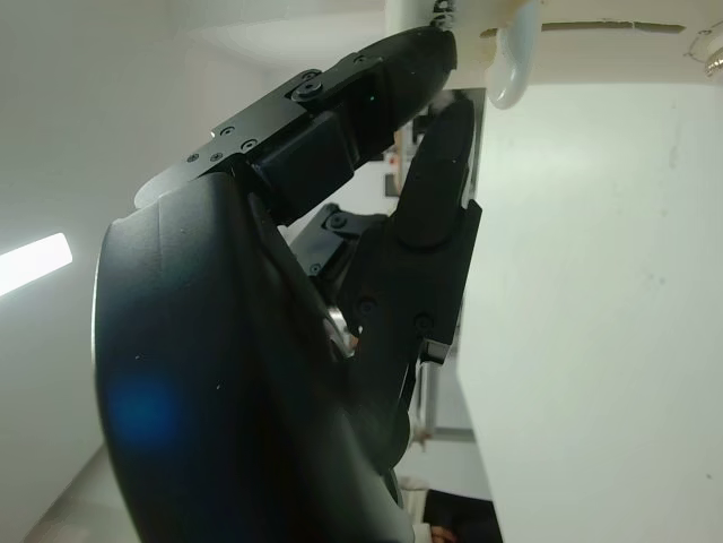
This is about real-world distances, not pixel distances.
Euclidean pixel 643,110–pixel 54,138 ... 3.34 metres
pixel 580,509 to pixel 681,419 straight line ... 0.20 metres
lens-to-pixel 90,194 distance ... 2.67 metres
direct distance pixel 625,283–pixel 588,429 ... 0.16 metres
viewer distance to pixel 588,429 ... 0.32 metres
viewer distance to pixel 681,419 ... 0.21 metres
